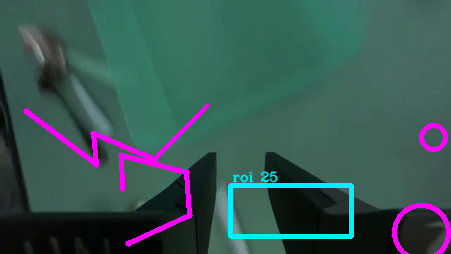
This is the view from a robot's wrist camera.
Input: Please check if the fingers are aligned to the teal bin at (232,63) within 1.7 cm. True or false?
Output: false
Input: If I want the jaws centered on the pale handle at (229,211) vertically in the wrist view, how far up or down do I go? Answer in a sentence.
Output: For the arm to point straight at the pale handle at (229,211), its up/down shift in the gripper's own frame is 10 cm down.
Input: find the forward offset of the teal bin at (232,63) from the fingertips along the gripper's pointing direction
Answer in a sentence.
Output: Along the gripper's pointing direction, the teal bin at (232,63) lies ahead of the fingertips by 15 cm.
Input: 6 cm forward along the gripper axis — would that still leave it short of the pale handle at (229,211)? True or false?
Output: true
